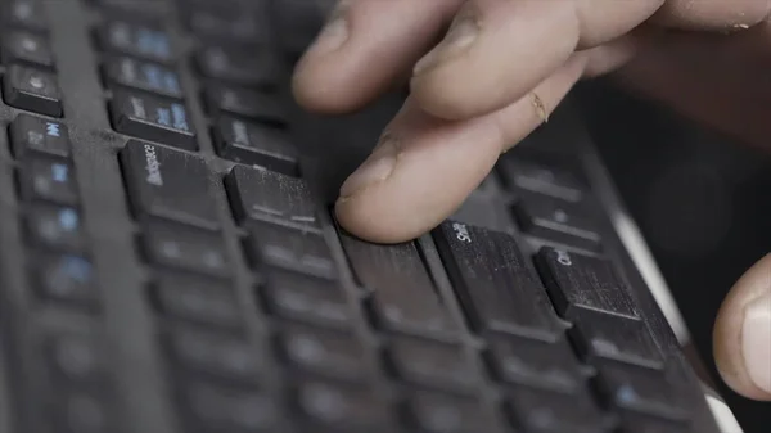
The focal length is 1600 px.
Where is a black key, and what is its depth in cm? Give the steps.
Position in the image: (495, 282)
Endpoints: (442, 224), (548, 338)
Apparent span = √((548 − 442)² + (338 − 224)²) = 156 px
Real span ≈ 3.0 cm
Depth = focal length × real span / apparent span = 1600 × 3.0 / 156 = 30.8 cm
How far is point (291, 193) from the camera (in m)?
0.311
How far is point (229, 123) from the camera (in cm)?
32.7
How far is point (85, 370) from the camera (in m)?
0.251
